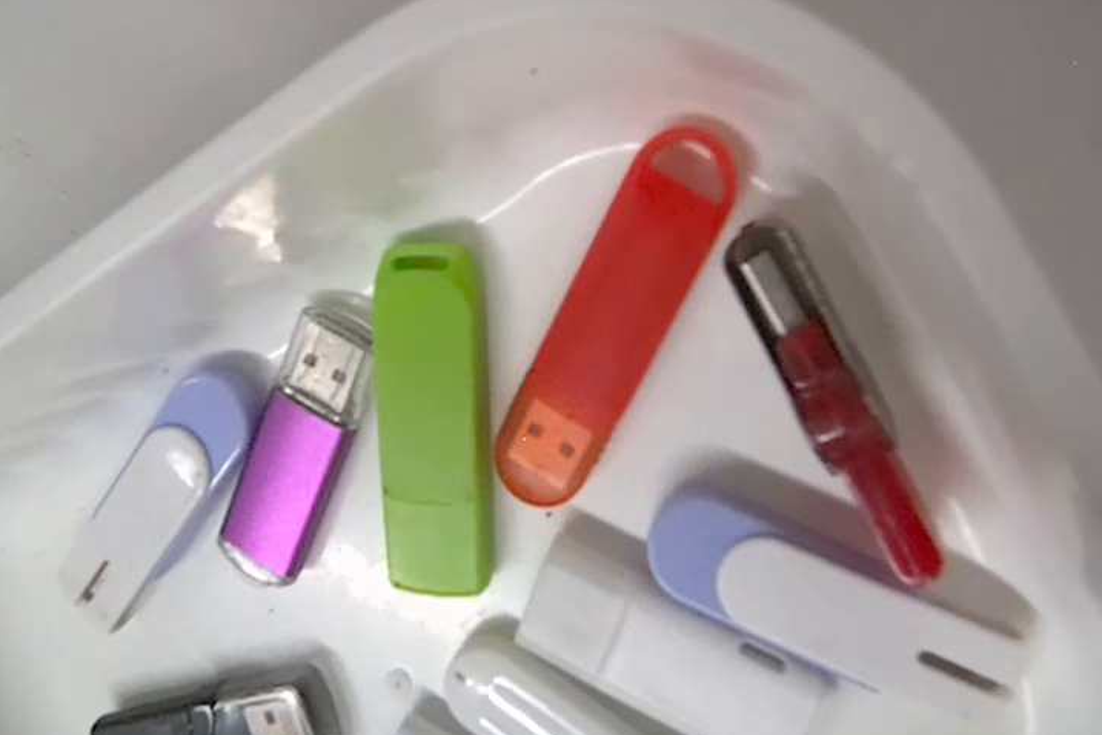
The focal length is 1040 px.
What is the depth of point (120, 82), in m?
0.196
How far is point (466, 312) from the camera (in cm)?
17.2
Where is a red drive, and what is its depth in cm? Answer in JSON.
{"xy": [653, 245], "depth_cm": 16.2}
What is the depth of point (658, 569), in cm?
17.9
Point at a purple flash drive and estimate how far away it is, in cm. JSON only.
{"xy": [315, 405], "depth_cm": 19.1}
